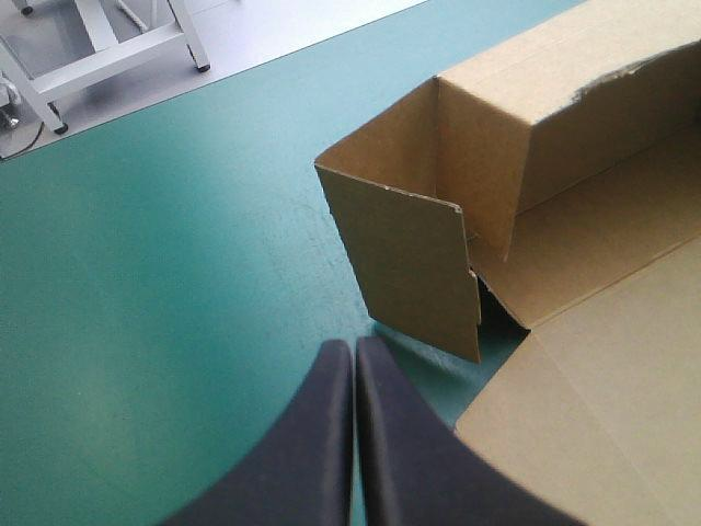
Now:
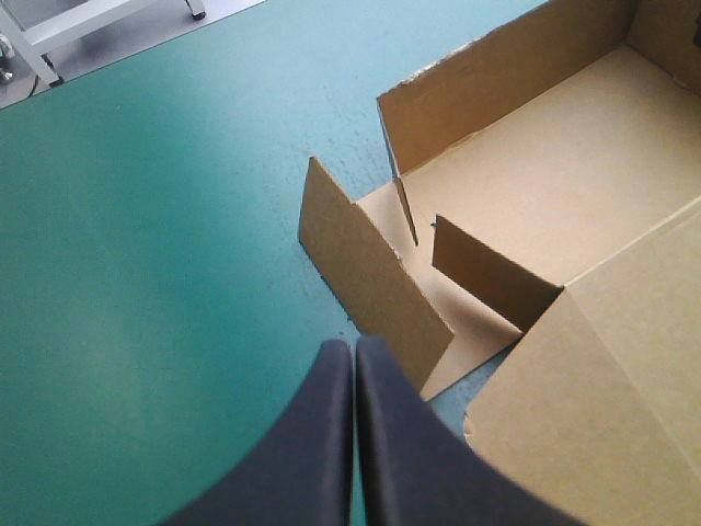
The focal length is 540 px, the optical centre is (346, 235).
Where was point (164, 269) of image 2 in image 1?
[162, 319]
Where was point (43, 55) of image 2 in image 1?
[49, 103]
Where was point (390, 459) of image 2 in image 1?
on the gripper
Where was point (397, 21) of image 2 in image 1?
[394, 83]
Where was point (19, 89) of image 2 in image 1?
[24, 135]
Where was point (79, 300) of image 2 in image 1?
[75, 350]
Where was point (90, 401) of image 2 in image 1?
[81, 454]
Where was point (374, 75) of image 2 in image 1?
hidden
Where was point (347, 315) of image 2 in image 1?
hidden
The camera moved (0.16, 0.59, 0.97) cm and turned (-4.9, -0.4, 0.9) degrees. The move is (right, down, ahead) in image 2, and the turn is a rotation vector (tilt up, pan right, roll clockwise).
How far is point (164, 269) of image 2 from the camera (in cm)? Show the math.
Same point in image 1: (162, 319)
Lens distortion: small
Without the rotation = (162, 319) rotated by (4.9, 0.4, -0.9) degrees = (169, 275)
Parallax in y = 275 - 269 = 6 px, too small to triangulate
Depth ≈ 48.7 cm
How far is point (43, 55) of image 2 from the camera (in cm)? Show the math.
Same point in image 1: (49, 103)
Lens distortion: small
Without the rotation = (49, 103) rotated by (4.9, 0.4, -0.9) degrees = (44, 58)
Parallax in y = 58 - 55 = 3 px, too small to triangulate
Depth ≈ 166.3 cm
